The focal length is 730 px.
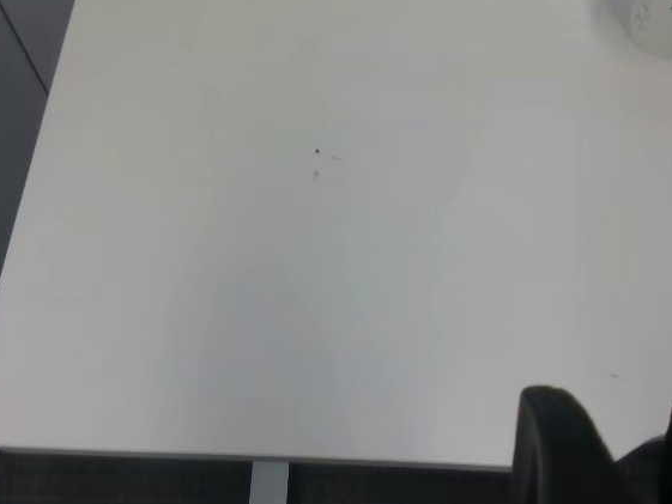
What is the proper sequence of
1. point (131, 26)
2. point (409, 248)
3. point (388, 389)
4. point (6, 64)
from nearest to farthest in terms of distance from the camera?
1. point (388, 389)
2. point (409, 248)
3. point (131, 26)
4. point (6, 64)

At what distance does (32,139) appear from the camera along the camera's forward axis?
1.03 meters

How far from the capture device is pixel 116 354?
0.49 m

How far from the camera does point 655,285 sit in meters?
0.50

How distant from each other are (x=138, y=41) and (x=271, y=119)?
137mm

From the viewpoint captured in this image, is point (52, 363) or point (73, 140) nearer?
point (52, 363)

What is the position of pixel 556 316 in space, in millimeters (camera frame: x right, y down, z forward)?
(148, 44, 494)

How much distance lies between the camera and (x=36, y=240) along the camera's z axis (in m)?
0.53

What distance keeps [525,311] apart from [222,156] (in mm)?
250

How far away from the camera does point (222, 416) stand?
18.37 inches

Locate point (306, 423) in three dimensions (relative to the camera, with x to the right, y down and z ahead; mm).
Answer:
(-19, 109, 464)

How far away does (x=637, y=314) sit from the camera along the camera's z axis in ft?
1.62

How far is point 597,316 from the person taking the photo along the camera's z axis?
1.619 ft

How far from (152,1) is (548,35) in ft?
1.08

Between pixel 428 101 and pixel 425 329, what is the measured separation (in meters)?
0.19

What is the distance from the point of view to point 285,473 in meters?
1.13

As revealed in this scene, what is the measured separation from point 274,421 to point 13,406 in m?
0.17

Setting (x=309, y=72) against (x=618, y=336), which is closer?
(x=618, y=336)

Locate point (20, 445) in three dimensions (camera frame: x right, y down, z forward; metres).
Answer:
(-0.197, 0.122, 0.461)

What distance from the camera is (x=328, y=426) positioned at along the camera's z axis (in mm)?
462

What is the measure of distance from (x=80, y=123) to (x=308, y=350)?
25.8 cm

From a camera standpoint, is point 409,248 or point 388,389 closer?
point 388,389

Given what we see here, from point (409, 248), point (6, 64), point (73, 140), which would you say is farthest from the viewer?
point (6, 64)
